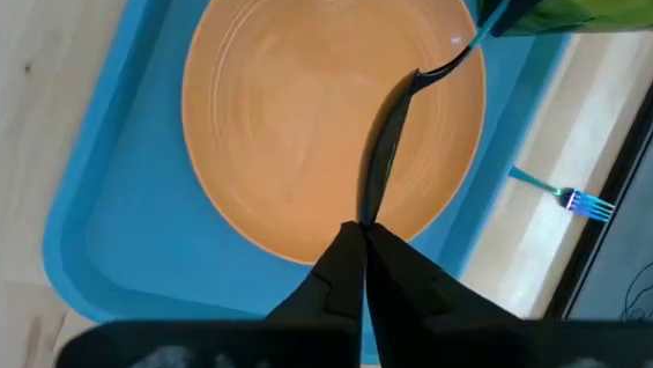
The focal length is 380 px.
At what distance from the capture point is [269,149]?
0.944ft

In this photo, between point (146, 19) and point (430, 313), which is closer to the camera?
point (430, 313)

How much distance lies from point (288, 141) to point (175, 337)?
26.4 centimetres

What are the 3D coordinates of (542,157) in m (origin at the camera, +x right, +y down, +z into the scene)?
(0.241, -0.029, 0.422)

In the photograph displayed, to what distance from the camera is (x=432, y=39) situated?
31.7 centimetres

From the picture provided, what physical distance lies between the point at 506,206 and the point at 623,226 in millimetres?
198

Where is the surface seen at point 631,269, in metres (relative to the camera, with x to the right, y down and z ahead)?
(0.421, 0.117, 0.522)

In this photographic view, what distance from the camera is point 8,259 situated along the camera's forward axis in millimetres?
247

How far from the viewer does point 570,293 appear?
18.59 inches

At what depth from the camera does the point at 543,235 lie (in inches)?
17.84

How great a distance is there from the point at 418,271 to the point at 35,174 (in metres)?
0.269

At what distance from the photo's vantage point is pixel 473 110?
1.085 feet

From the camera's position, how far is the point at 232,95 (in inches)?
10.35

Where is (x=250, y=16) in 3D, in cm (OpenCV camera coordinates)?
(-5.2, -11.3, 25.2)

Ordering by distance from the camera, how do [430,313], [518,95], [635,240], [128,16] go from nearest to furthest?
1. [430,313]
2. [128,16]
3. [518,95]
4. [635,240]

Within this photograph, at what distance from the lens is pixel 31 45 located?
0.226m

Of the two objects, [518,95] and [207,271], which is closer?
[207,271]

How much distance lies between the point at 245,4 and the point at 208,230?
0.545ft

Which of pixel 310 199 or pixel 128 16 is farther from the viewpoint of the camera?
pixel 310 199

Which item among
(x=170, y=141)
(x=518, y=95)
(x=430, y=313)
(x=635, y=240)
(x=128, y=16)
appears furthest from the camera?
(x=635, y=240)

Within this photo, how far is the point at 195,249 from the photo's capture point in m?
0.291

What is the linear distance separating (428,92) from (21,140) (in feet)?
1.004

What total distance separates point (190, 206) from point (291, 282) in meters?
0.112
